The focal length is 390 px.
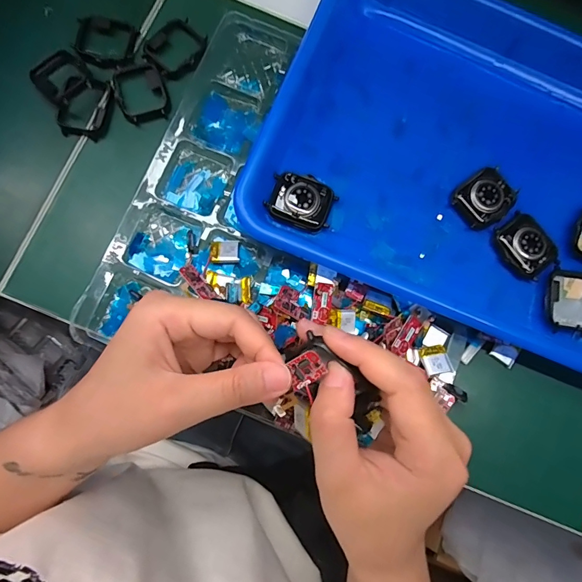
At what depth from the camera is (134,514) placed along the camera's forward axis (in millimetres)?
256

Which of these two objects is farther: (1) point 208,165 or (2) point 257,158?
(1) point 208,165

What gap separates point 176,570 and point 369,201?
10.67 inches

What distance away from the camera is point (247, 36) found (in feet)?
1.024

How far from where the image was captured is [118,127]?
0.299m

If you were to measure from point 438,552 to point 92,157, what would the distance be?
2.516 ft

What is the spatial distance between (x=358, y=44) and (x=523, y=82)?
0.155 metres

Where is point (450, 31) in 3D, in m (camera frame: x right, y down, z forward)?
(0.135, -0.219, 0.327)

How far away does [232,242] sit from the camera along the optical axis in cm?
28.1

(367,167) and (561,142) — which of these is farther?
(561,142)

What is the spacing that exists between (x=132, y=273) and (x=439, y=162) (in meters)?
0.240

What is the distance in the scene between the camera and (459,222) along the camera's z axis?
0.288 metres

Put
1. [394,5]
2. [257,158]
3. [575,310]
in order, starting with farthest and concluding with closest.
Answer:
[394,5] → [575,310] → [257,158]

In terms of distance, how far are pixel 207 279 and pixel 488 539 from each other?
66.3 cm

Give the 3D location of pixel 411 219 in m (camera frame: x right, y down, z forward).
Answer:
(0.089, -0.052, 0.285)

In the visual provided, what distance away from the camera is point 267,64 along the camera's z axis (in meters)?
0.312

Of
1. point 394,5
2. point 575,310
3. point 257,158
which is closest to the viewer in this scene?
point 257,158

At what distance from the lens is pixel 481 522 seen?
0.642m

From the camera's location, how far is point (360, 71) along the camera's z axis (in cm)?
29.7

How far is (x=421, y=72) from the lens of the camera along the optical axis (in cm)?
30.9

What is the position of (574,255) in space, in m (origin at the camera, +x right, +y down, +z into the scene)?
(0.211, -0.026, 0.288)

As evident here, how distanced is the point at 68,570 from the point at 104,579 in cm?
1.8

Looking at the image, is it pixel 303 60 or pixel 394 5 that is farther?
pixel 394 5
